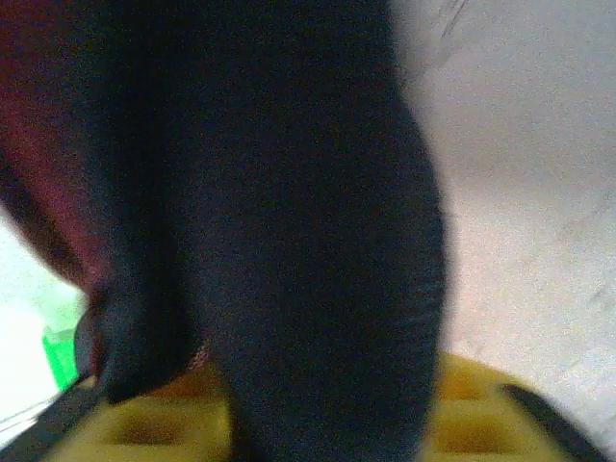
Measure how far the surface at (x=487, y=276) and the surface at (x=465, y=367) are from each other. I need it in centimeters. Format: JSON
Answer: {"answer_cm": 3.9}
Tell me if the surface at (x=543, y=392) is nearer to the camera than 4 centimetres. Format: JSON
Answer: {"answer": false}
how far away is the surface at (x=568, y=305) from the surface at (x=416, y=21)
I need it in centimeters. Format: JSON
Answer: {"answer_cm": 8.0}
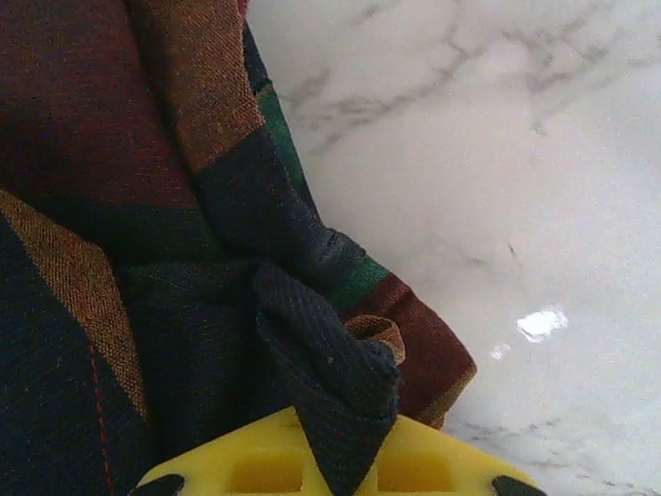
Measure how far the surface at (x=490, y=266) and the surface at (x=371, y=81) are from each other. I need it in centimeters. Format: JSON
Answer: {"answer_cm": 6.4}
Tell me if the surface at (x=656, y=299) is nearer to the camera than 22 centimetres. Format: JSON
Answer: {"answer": true}
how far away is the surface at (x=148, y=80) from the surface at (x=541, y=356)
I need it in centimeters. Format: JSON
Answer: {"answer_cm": 13.2}
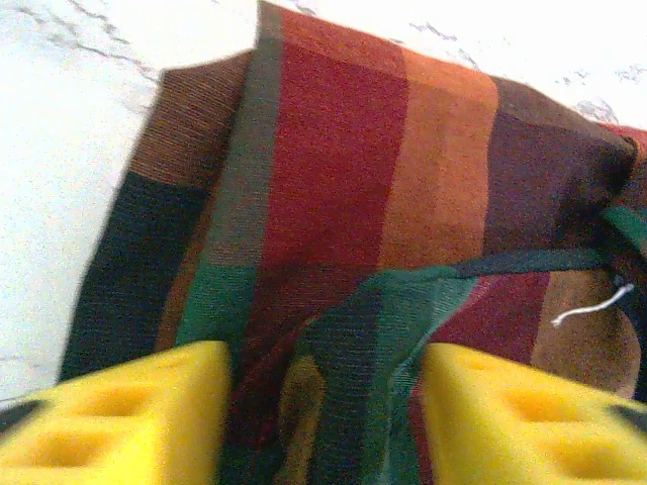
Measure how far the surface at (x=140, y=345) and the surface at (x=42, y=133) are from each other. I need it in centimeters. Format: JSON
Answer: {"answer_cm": 5.9}
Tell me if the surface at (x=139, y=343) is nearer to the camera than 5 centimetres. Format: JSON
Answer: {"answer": false}
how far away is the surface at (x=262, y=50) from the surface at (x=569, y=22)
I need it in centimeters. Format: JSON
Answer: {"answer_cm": 18.0}
